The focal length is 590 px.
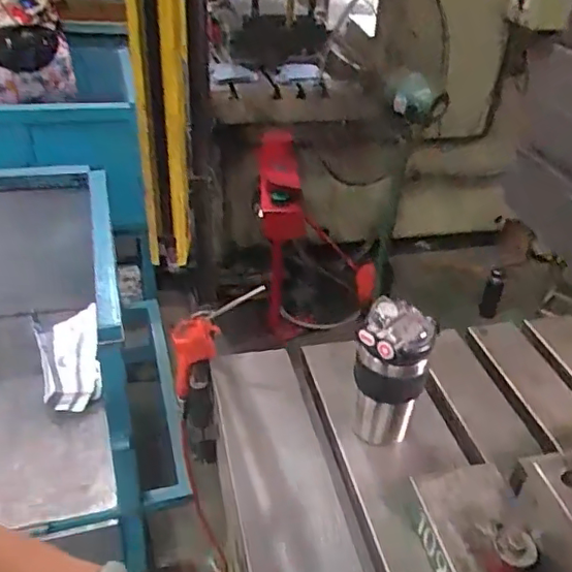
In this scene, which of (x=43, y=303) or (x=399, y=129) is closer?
(x=43, y=303)

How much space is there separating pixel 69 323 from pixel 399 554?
2.657ft

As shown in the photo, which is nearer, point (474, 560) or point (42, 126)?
point (474, 560)

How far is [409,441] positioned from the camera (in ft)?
2.42

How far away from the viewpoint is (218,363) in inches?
32.23

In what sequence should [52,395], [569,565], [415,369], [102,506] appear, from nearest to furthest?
[569,565]
[415,369]
[102,506]
[52,395]

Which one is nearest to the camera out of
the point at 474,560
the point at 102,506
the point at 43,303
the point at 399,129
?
the point at 474,560

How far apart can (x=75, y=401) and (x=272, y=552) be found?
0.67 m

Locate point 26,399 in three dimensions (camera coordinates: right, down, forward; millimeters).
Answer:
(-523, 228, 1188)

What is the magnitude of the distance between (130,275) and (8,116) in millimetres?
807

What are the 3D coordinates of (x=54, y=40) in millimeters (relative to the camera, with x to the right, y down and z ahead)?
(-711, -752, 1808)

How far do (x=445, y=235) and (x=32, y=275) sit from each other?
1.72 meters

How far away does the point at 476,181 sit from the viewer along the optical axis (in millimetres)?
2191

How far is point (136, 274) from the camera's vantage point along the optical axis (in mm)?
2147

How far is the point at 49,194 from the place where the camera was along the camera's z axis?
3.885ft

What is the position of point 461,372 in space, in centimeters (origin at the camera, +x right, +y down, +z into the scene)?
(24.2, 11.9, 81.4)

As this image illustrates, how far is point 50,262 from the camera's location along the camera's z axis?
1306mm

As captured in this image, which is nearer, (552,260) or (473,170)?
(473,170)

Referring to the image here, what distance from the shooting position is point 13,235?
1.26 meters

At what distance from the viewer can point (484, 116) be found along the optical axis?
1.90 m

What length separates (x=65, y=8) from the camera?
7.523 feet

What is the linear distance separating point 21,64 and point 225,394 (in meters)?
1.61

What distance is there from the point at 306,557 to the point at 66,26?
7.453ft
